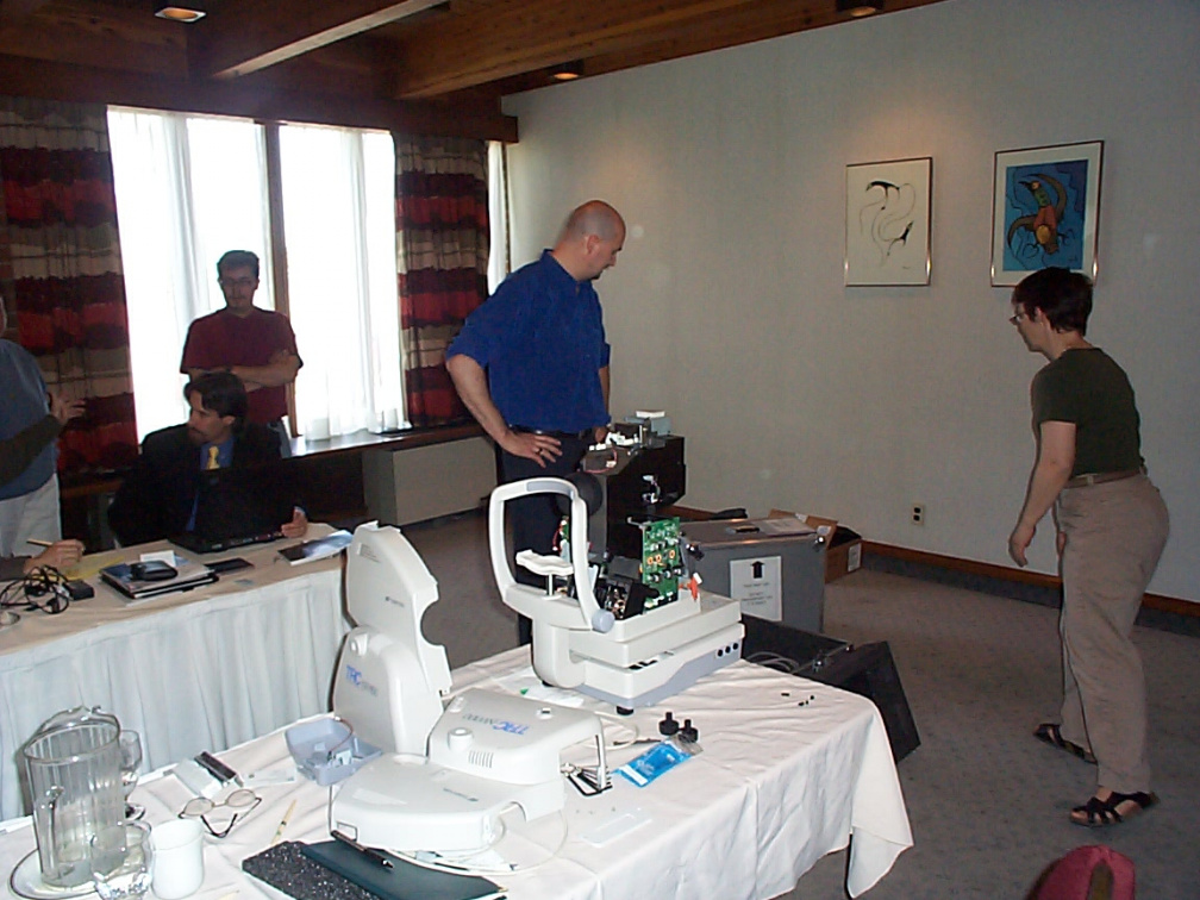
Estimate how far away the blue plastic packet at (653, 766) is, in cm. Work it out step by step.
Edges: (627, 780), (681, 746)
Physical size ≈ 10.0 cm
Size in the image = √((681 − 627)² + (780 − 746)²) = 64 px
Focal length ≈ 960 px
Depth = focal length × physical size / size in the image = 960 × 10.0 / 64 = 150.0 cm
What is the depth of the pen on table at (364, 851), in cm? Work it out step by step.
Edges: (331, 835), (393, 865)
Physical size ≈ 8.9 cm
Size in the image = √((393 − 331)² + (865 − 835)²) = 69 px
Depth = focal length × physical size / size in the image = 960 × 8.9 / 69 = 123.8 cm
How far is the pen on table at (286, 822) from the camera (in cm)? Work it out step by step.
Edges: (294, 799), (274, 844)
Physical size ≈ 7.1 cm
Size in the image = √((294 − 274)² + (844 − 799)²) = 49 px
Depth = focal length × physical size / size in the image = 960 × 7.1 / 49 = 139.1 cm
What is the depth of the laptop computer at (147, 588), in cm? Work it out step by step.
Edges: (106, 583), (210, 569)
Physical size ≈ 26.6 cm
Size in the image = √((210 − 106)² + (583 − 569)²) = 105 px
Depth = focal length × physical size / size in the image = 960 × 26.6 / 105 = 243.2 cm
